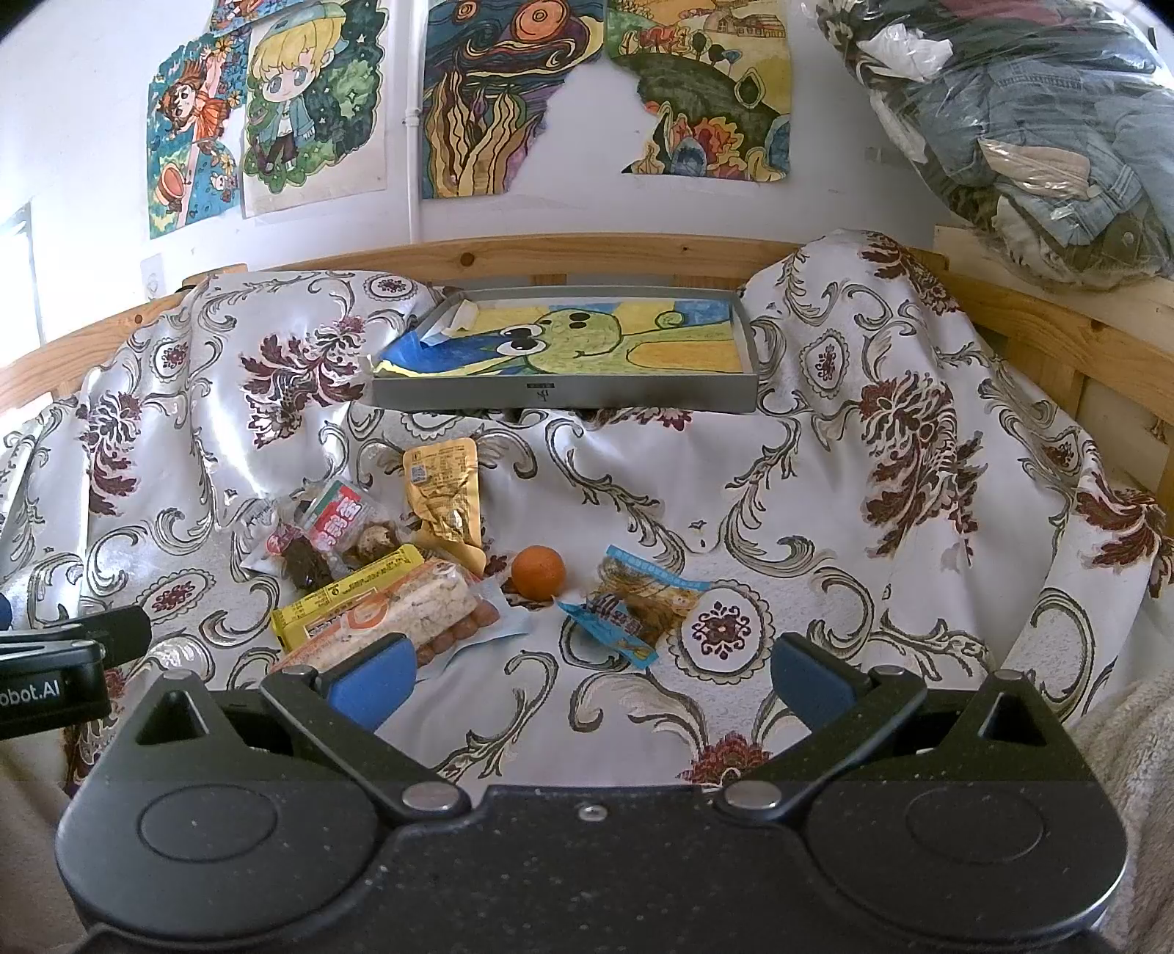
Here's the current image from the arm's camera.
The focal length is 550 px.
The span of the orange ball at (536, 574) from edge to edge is 35 mm.
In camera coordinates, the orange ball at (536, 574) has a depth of 341 mm.
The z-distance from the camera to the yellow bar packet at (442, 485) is 388 mm.
